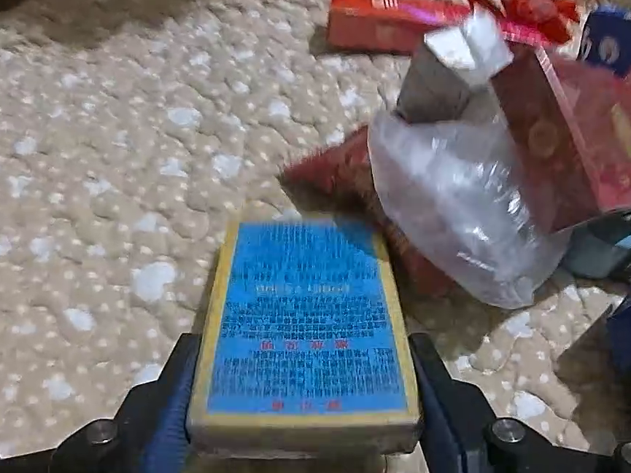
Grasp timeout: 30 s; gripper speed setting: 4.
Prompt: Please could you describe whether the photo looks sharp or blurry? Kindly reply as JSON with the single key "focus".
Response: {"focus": "blurry"}

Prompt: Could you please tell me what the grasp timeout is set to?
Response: The grasp timeout is set to 30 s.

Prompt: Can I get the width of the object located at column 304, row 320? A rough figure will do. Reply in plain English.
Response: For the object located at column 304, row 320, the width is 5 centimetres.

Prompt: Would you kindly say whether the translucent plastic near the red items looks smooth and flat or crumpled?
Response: Crumpled

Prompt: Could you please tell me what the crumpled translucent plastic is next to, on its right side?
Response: A dark red box

